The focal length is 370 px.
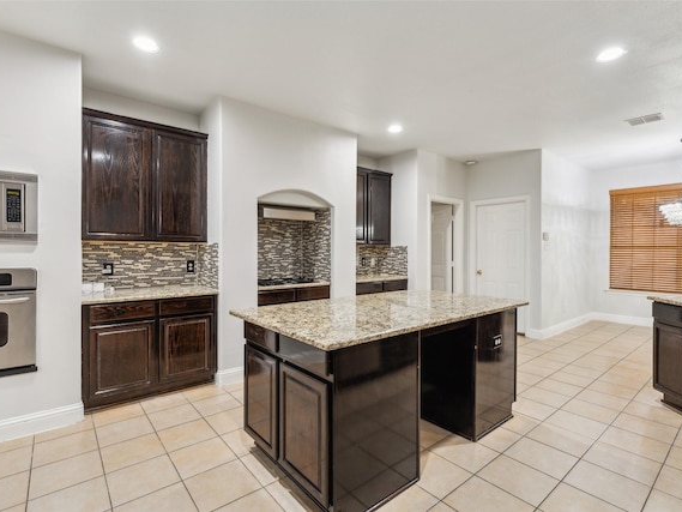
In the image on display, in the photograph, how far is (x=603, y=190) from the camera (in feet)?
22.2

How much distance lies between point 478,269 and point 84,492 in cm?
573

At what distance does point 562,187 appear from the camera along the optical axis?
5.93 meters

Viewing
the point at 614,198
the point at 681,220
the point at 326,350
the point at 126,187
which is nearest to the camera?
the point at 326,350

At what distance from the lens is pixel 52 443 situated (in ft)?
8.10

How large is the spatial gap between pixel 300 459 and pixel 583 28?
3.22 meters

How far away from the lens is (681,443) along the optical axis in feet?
8.59

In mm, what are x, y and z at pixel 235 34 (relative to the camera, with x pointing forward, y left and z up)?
(2548, 740, 1551)

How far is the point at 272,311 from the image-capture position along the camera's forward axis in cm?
238

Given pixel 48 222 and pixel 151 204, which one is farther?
pixel 151 204

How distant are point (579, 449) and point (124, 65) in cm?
445

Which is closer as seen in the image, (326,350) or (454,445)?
(326,350)

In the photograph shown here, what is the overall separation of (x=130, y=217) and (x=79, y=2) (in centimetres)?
165

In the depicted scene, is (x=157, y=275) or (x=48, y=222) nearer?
(x=48, y=222)

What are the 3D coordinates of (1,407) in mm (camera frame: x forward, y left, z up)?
(2472, 2347, -1045)

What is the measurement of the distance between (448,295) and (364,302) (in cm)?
87

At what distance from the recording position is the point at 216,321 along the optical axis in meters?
3.53

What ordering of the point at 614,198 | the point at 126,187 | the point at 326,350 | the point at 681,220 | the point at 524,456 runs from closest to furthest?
the point at 326,350
the point at 524,456
the point at 126,187
the point at 681,220
the point at 614,198

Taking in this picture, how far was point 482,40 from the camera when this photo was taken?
2.64 m

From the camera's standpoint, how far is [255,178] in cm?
377

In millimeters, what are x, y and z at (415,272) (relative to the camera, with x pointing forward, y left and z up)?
(5499, -1100, -251)

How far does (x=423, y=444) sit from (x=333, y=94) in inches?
122

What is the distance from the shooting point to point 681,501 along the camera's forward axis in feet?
6.58
